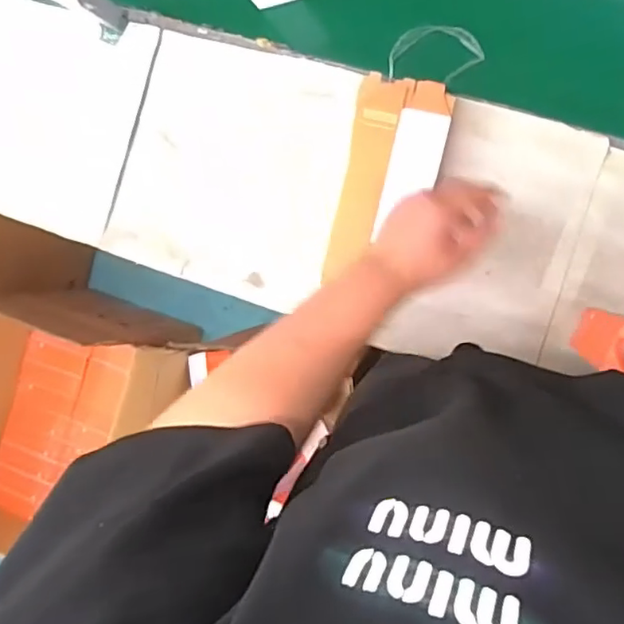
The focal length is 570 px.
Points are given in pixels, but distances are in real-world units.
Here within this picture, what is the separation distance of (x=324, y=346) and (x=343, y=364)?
2.3 cm

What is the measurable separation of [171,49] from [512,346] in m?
0.65

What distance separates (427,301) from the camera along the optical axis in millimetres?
754

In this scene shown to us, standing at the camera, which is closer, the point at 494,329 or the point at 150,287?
the point at 494,329

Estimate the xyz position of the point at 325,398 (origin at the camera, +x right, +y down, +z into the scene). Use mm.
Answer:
(14, 70, 486)

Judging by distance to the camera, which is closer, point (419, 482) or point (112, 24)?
point (419, 482)

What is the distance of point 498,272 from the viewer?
72.5 centimetres

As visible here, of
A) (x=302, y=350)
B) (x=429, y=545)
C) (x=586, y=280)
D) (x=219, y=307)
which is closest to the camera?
(x=429, y=545)

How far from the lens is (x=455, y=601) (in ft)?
0.70

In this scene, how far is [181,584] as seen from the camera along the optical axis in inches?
9.73

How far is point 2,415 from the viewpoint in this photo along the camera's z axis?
1.61 m

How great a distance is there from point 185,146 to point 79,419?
3.317ft

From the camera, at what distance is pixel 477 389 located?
385mm

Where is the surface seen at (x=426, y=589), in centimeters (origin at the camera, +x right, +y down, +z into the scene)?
(4.3, 10.0, 21.8)

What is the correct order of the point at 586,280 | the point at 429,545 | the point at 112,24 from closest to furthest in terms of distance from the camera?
the point at 429,545, the point at 586,280, the point at 112,24

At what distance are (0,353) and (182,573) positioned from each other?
145.9 cm

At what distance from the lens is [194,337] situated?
63.90 inches

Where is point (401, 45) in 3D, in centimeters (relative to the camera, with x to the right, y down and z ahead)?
(12.0, -35.6, 71.8)

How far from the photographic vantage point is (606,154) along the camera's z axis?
0.66 meters

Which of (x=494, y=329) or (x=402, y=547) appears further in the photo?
(x=494, y=329)

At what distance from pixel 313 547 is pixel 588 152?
62.0 centimetres

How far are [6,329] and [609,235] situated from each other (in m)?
1.41

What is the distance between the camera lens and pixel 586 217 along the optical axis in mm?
683
